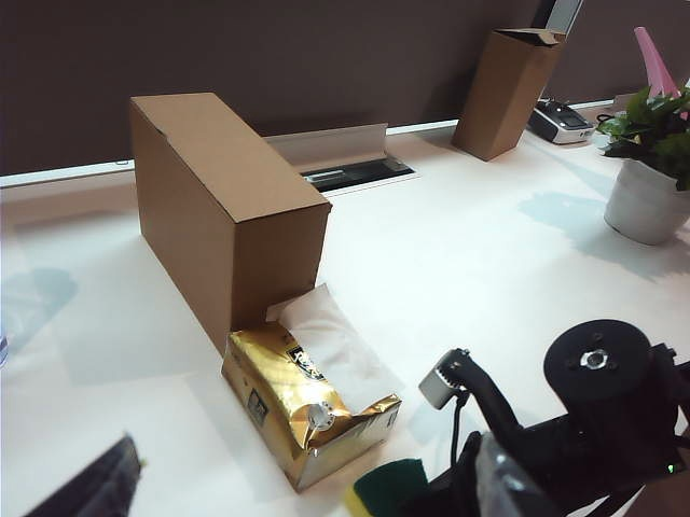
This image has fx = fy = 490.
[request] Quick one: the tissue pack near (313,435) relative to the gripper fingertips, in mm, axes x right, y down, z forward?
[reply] (-22, 96, 278)
